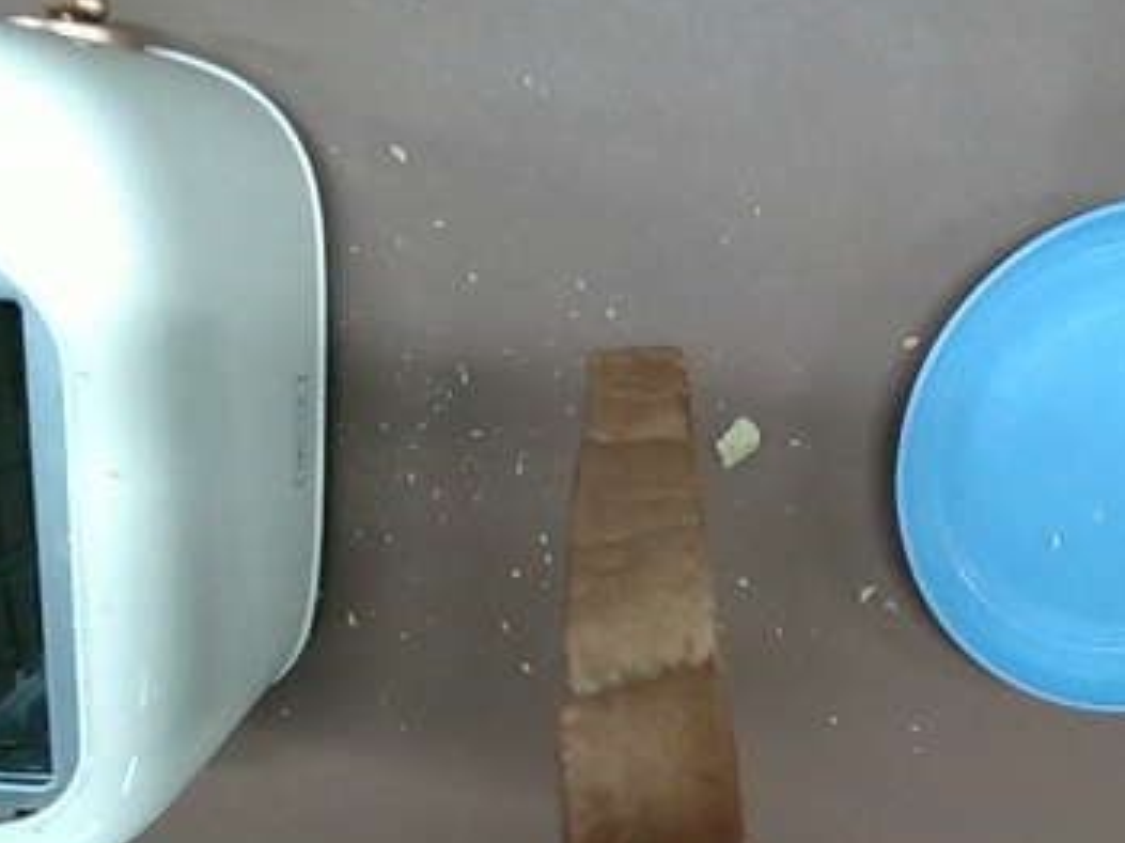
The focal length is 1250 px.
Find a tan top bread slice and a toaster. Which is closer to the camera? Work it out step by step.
Tan top bread slice: at (652, 786), depth ≈ 12.9 cm
Toaster: at (17, 274), depth ≈ 28.5 cm
Comparison: 12.9 < 28.5
Answer: tan top bread slice
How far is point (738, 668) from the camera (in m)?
0.505
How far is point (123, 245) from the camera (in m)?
0.290
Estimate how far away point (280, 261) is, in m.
0.383
